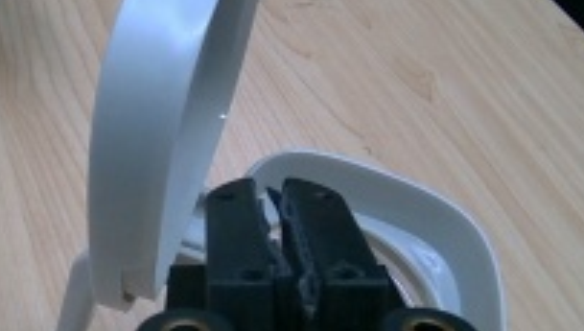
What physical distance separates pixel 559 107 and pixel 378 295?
390 millimetres

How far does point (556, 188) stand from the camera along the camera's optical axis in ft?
1.23

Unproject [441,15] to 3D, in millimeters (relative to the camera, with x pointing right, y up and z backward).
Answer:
(103, 104, -457)

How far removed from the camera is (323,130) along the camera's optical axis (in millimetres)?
342

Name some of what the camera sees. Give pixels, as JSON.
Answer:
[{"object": "raised lid", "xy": [182, 70]}]

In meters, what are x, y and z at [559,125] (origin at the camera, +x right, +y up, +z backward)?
(0.166, 0.025, -0.416)

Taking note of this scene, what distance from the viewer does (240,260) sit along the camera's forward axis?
0.08m

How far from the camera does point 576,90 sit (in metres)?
0.45

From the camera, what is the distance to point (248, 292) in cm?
7.7

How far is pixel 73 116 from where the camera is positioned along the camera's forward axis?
29.2 cm

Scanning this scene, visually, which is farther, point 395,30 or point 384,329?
point 395,30

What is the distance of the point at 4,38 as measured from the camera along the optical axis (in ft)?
1.02

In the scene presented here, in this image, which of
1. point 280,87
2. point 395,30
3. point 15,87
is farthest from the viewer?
point 395,30

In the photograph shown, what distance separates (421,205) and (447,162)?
0.570 ft

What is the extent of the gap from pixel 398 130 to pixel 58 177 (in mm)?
189

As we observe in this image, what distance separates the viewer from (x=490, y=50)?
17.62 inches

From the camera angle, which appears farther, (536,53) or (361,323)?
(536,53)
